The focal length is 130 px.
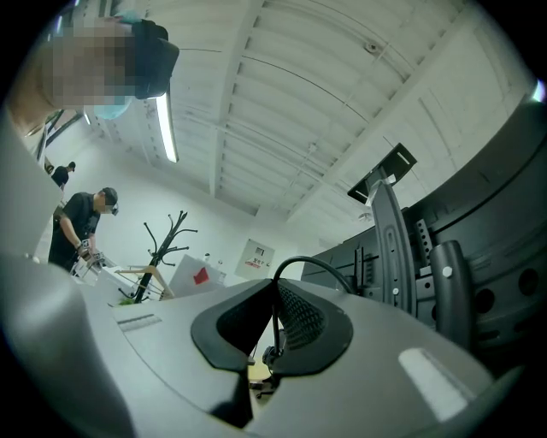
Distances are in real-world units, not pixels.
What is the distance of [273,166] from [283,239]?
48.04 inches

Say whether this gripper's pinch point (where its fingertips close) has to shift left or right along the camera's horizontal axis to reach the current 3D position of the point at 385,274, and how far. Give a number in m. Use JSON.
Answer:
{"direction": "right", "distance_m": 0.228}

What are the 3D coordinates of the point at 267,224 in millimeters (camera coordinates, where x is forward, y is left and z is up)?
(2272, 131, -149)

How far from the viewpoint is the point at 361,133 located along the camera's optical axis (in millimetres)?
1067

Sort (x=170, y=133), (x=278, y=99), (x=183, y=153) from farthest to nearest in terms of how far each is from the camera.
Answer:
(x=183, y=153) > (x=170, y=133) > (x=278, y=99)

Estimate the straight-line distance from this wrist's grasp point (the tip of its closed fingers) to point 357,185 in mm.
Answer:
463

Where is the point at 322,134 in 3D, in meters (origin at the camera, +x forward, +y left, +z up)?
(1.221, -0.513, 0.884)

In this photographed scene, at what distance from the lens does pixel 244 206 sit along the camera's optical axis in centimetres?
247.7

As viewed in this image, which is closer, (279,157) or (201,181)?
(279,157)

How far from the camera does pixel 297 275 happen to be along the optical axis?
2.080 metres

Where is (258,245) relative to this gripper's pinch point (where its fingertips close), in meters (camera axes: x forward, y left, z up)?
(1.913, 0.261, -0.409)

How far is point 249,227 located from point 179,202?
139.6 centimetres

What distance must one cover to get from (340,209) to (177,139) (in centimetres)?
295.5

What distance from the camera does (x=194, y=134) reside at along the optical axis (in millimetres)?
1539

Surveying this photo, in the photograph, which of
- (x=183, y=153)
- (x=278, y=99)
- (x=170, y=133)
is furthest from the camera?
(x=183, y=153)

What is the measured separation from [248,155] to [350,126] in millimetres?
1315

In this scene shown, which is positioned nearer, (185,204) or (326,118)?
(326,118)

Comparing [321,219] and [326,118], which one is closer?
[326,118]

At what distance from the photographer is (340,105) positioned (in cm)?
92.9

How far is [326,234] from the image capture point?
2698 millimetres

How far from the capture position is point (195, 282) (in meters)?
1.138

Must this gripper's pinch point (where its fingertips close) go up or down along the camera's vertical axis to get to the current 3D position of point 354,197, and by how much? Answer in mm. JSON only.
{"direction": "up", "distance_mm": 128}

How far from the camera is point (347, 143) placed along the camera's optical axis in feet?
3.957

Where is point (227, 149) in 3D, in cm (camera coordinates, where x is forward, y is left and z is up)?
(166.7, 68.1, 95.8)

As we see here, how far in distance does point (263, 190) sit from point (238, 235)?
88.3 cm

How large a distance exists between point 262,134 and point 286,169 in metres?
0.562

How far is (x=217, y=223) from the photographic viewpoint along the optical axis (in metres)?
2.112
